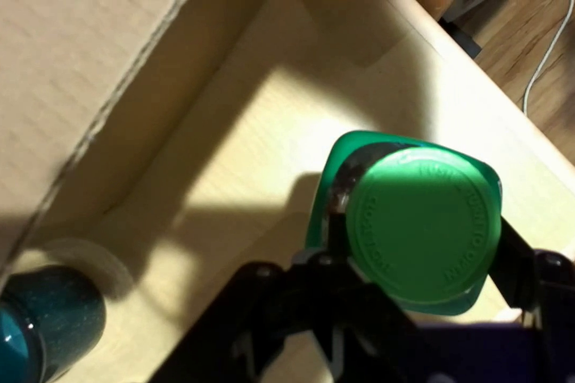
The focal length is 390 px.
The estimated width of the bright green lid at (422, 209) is 6 cm.
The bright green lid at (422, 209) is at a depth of 14 cm.
